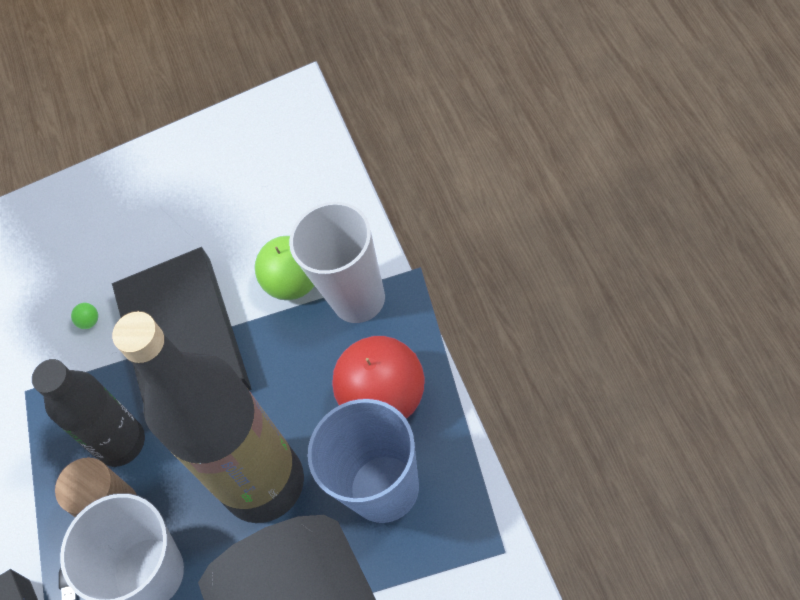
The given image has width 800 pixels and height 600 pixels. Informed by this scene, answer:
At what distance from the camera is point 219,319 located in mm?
1122

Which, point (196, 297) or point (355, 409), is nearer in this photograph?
point (355, 409)

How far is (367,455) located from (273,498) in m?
0.090

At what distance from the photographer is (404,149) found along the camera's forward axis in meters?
2.158

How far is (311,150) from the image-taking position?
4.033 ft

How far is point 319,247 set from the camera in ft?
3.569

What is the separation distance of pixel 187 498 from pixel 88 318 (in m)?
0.212

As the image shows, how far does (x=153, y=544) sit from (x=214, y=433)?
21.9cm

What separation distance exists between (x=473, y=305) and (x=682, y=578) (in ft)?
1.797

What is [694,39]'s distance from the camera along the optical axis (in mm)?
2151

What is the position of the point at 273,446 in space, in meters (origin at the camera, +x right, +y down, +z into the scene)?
(-0.102, 0.118, 0.977)

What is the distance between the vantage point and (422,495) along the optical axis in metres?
1.034

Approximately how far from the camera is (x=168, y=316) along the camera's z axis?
1.134 m

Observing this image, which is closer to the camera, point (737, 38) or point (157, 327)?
point (157, 327)

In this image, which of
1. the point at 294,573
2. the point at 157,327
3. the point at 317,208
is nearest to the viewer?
the point at 294,573

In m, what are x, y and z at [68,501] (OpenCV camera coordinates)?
(-0.281, 0.171, 1.023)

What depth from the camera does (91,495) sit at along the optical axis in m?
1.022

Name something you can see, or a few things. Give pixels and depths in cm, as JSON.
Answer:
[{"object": "ball", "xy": [84, 315], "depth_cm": 115.9}, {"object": "bottle", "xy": [212, 423], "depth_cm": 88.2}]
